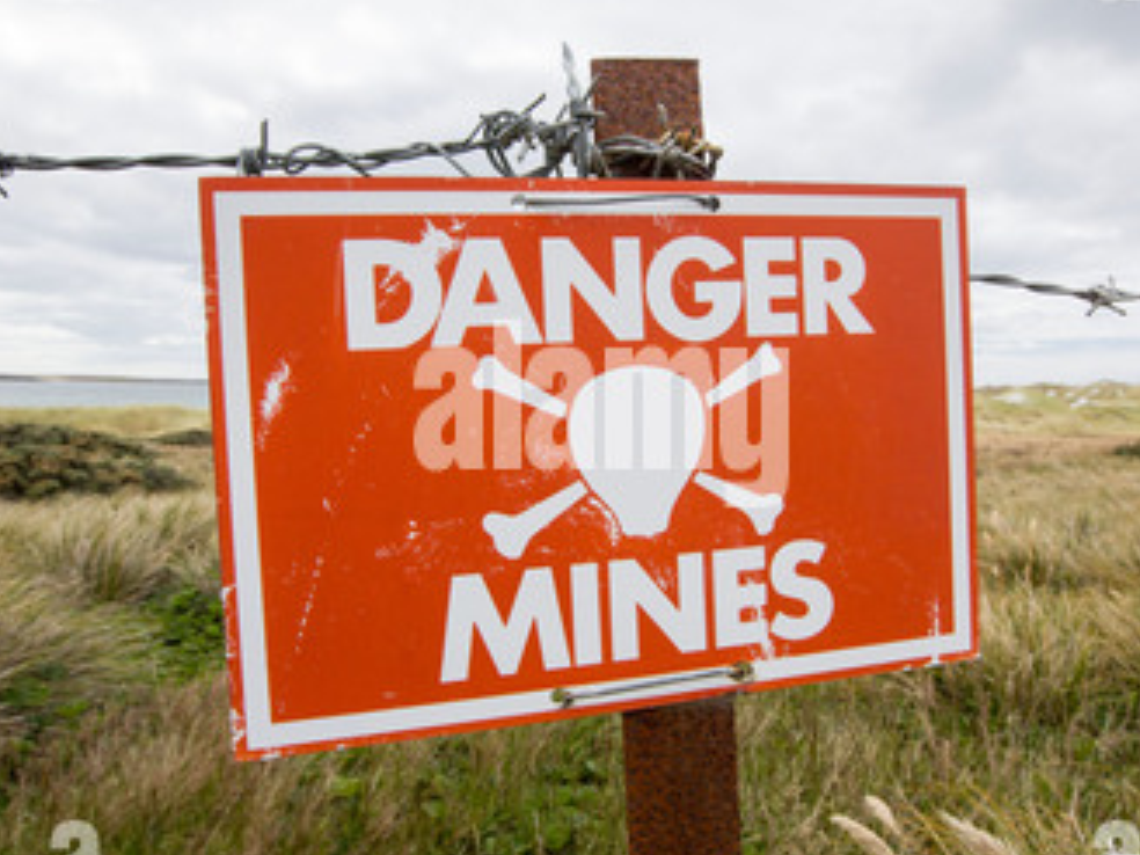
How long is the red warning sign, as best you can tell, in millimetres? Number only. Answer: 304
Please tell me the depth of the rusty metal post as seen from the camera. Measure in millimetres. Number only. Answer: 411
Tell me the distance from the viewpoint to the red warning sign. Measure in millimetres. Number only. Answer: 380
